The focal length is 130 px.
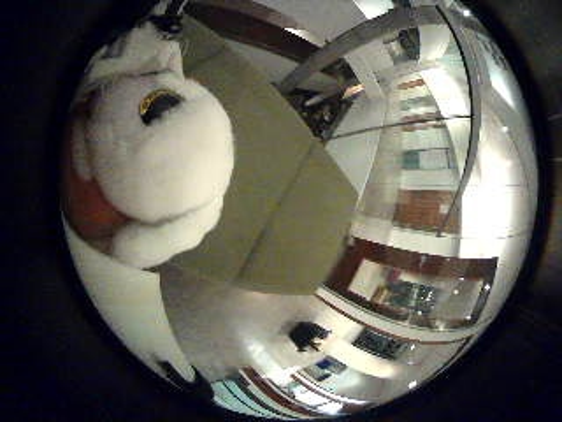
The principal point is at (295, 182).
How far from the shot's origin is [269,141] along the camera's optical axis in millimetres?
456

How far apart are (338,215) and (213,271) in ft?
2.126

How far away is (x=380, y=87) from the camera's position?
12.066 feet

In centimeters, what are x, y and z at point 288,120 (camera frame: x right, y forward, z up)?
(-3.1, 50.9, 23.7)

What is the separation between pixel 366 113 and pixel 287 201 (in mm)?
4395

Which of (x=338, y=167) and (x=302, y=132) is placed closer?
(x=302, y=132)

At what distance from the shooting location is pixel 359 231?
5.540ft

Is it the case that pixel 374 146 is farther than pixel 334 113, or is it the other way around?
pixel 334 113

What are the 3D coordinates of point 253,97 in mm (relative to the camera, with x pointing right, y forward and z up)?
(-153, 412, 290)

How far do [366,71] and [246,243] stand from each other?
520.4 cm

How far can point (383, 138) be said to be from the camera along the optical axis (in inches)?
103.91

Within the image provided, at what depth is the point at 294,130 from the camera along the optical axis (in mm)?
526

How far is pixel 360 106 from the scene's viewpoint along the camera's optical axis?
4.106 m

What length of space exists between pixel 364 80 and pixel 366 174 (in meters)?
3.723

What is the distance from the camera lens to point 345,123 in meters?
4.002

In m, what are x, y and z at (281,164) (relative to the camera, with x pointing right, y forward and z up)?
(-0.055, 0.490, 0.054)

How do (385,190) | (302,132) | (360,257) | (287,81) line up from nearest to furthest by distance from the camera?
(302,132) < (360,257) < (385,190) < (287,81)

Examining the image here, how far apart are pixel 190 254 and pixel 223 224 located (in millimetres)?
148

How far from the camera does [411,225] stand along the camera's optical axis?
2276 millimetres

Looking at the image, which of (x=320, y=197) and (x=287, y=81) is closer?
(x=320, y=197)

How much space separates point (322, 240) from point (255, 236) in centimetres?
36.7

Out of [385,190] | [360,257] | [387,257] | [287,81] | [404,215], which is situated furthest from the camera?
[287,81]

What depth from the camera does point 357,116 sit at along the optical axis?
3.772m
